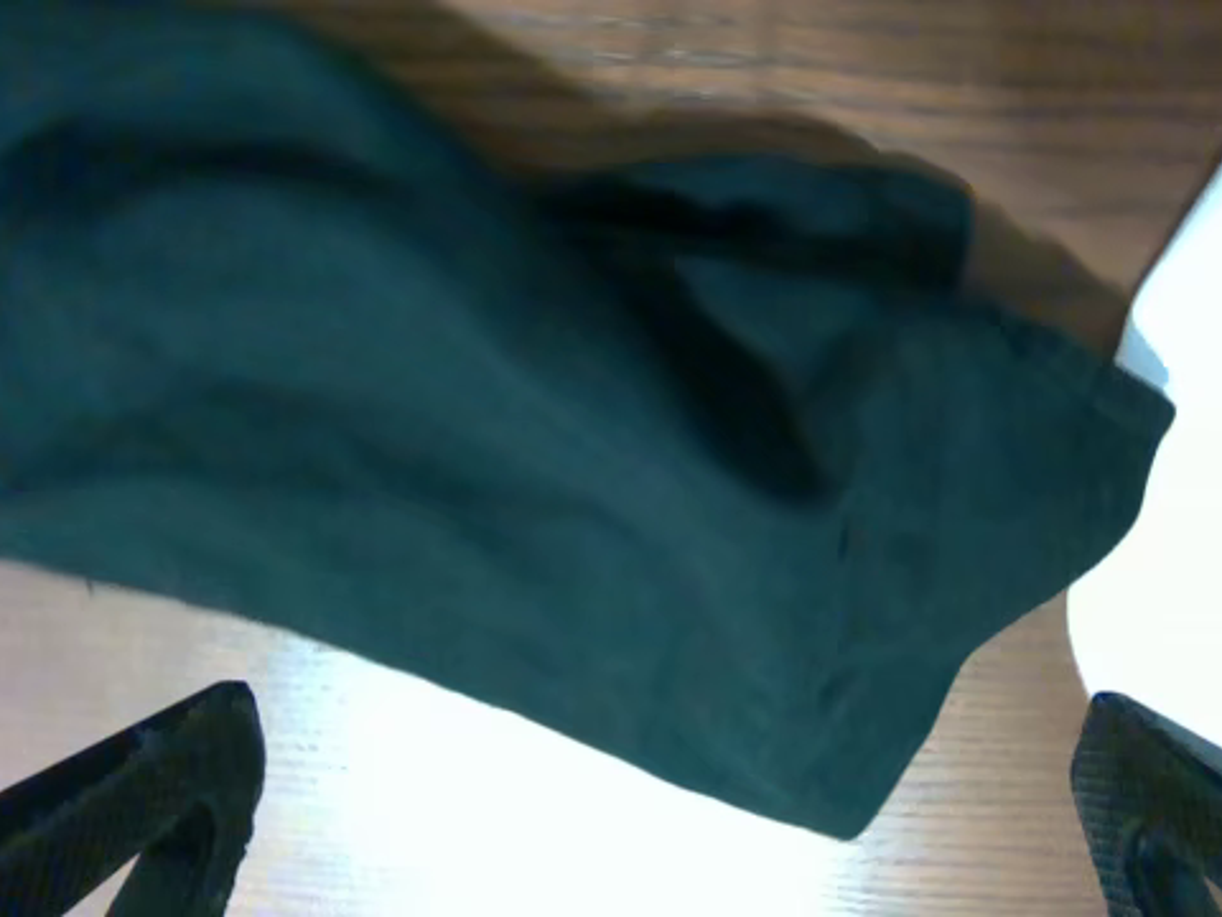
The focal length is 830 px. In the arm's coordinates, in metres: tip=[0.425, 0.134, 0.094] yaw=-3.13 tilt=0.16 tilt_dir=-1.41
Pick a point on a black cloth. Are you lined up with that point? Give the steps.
Black cloth: pixel (604, 441)
Where the gripper would land: (677, 541)
Offset right in the image ≈ -0.014 m
Offset up in the image ≈ 0.020 m
Image right, in the arm's axes = (cos(yaw), sin(yaw)) = (cos(-3.13), sin(-3.13)) = (-1.000, -0.012)
Image up, in the arm's axes = (-sin(yaw), cos(yaw)) = (0.012, -1.000)
Move = offset right × image right + offset up × image up = -0.014 × (-1.000, -0.012) + 0.020 × (0.012, -1.000) = (0.014, -0.020) m
Target = tip + move = (0.425, 0.134) + (0.014, -0.020) = (0.439, 0.114) m
Distance to move = √(0.014² + (-0.020)²) = 0.024 m
Lined up (within 0.02 m)? 0.024 ≥ 0.02, so no
